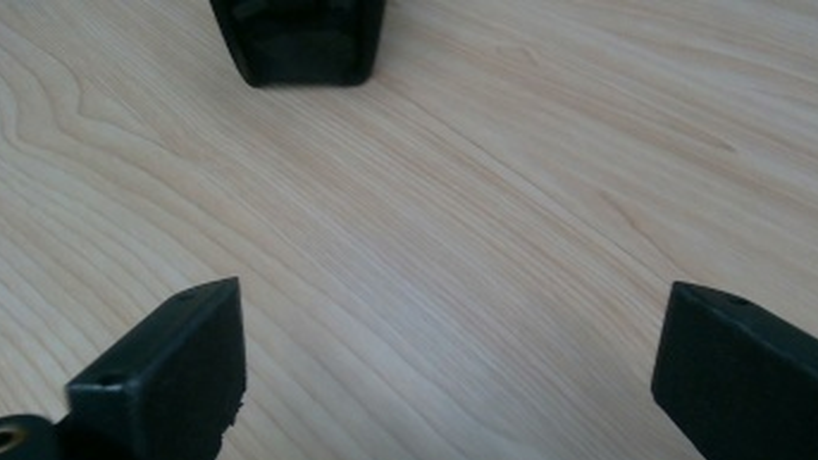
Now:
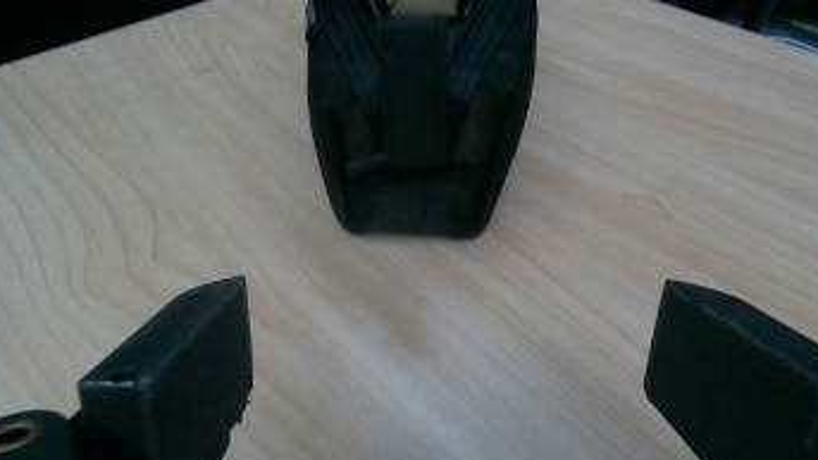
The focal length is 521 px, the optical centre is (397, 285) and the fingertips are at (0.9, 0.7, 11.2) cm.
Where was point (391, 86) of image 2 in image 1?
out of view
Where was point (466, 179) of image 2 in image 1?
[342, 25]
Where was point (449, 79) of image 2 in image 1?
out of view
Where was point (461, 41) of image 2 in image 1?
out of view
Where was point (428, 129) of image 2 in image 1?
out of view
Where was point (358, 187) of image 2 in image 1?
[252, 37]
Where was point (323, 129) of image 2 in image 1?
out of view
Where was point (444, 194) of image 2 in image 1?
[327, 44]
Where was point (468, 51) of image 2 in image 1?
out of view
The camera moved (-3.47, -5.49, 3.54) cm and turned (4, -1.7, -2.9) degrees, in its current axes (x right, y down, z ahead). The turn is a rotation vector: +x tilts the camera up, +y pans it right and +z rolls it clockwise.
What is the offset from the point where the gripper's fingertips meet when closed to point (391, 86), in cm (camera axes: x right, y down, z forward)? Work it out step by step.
In image 1: out of view, so can't triangulate
Depth ≈ 14.9 cm
Right of the camera = (x − centre x) × depth / focal length = (391 − 397) × 14.9 / 521 = -0.2 cm
Down from the camera = (y − centre y) × depth / focal length = (86 − 285) × 14.9 / 521 = -5.7 cm
Offset = (right, down, depth) − fingertips = (-0.2, -5.7, 14.9) − (0.9, 0.7, 11.2) = (-1.1, -6.4, 3.7) cm
Is that point where the fingertips would close? no
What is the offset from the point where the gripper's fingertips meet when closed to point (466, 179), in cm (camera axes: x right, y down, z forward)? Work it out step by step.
In image 1: (342, 25)
Lens distortion: small
Corrected for the turn = (342, 25) rotated by (-4, 1.7, 2.9) degrees = (371, 68)
Shift in y = 68 − 179 = -111 px
Pixels from centre = 68 − 285 = -217 px
Depth = (focal length × move down − pixels from centre × move ahead) / shift = (521 × (-5.49) − (-217) × 3.54) / (-111) = (-2860.29 − (-768.18)) / (-111) = -2092.11 / (-111) = 18.8 cm
Right of the camera = (x − centre x) × depth / focal length = (466 − 397) × 18.8 / 521 = 2.5 cm
Down from the camera = (y − centre y) × depth / focal length = (179 − 285) × 18.8 / 521 = -3.8 cm
Offset = (right, down, depth) − fingertips = (2.5, -3.8, 18.8) − (0.9, 0.7, 11.2) = (1.6, -4.5, 7.6) cm
Is that point where the fingertips would close? no
